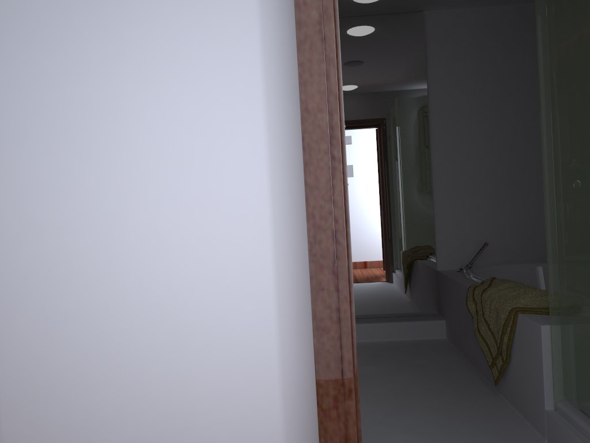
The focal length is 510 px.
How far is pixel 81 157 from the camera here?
1139 millimetres

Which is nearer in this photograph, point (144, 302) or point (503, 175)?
point (144, 302)

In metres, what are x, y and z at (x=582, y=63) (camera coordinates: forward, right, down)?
(1.67, 0.94, -0.52)

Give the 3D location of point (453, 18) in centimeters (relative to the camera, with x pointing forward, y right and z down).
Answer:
(367, 114, -146)

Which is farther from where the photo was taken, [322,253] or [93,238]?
[93,238]

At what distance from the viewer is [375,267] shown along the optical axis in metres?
3.73

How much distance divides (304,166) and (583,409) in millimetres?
1448

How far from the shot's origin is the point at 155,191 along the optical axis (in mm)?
1132

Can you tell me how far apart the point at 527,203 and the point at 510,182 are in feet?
0.65

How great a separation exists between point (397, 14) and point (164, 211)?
3.11 m

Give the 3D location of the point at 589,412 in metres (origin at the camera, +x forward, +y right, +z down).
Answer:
(1.75, 1.01, 0.65)

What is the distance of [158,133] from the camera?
1129 millimetres

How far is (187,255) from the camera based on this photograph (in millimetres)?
1132

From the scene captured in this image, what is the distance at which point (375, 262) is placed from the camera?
3.72m

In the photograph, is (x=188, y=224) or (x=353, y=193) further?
(x=353, y=193)

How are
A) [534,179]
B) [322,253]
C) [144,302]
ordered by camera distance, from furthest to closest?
[534,179] → [144,302] → [322,253]

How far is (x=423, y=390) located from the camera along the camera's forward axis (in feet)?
8.47

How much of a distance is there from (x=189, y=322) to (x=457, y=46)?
326cm

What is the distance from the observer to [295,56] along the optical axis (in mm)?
1109

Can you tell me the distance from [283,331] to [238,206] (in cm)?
29

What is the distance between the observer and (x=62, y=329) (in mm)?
1150

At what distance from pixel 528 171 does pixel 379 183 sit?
3.50ft

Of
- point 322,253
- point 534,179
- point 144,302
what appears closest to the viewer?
point 322,253
